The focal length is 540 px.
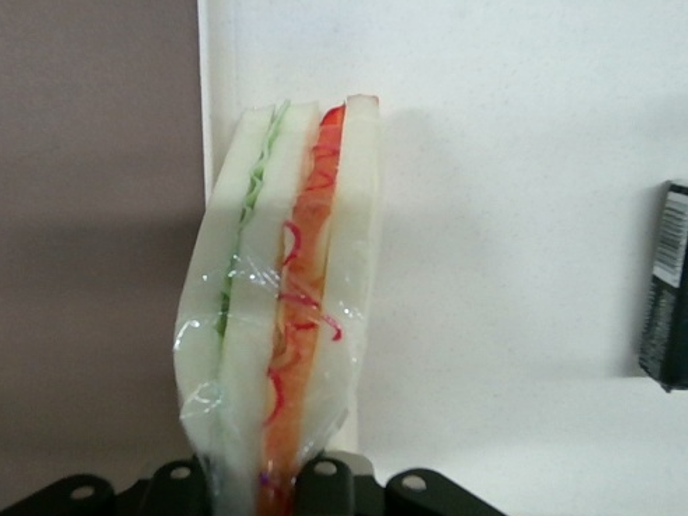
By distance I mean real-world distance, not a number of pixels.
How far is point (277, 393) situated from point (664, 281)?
15.6cm

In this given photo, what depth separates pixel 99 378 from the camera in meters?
0.241

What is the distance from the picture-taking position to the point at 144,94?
21.0 centimetres

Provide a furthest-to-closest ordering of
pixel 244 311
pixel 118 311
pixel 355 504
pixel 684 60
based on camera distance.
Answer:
pixel 118 311
pixel 684 60
pixel 244 311
pixel 355 504

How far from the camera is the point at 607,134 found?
203mm

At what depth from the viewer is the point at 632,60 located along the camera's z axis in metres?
0.196

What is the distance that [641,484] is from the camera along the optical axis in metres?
0.236

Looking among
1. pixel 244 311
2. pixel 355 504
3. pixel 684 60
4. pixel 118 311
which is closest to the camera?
pixel 355 504

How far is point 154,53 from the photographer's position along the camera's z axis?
0.206m

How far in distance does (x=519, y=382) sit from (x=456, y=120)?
111 millimetres

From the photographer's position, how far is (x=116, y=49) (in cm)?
20.7

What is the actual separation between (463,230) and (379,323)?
51mm

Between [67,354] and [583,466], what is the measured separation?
0.231 metres

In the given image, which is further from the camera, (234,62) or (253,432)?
(234,62)

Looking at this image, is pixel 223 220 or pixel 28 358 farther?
pixel 28 358

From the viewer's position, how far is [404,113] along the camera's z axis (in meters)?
0.205

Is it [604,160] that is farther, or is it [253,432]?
[604,160]

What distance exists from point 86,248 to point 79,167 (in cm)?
3.4

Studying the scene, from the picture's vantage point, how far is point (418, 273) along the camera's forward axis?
0.219 metres

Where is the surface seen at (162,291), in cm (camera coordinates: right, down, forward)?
(-7.7, 1.4, 22.9)

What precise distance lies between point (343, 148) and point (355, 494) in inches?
3.90

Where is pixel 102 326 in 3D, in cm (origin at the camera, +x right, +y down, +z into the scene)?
(-10.6, 3.0, 23.5)

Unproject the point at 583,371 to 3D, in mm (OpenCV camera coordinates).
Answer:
(99, 47, 225)
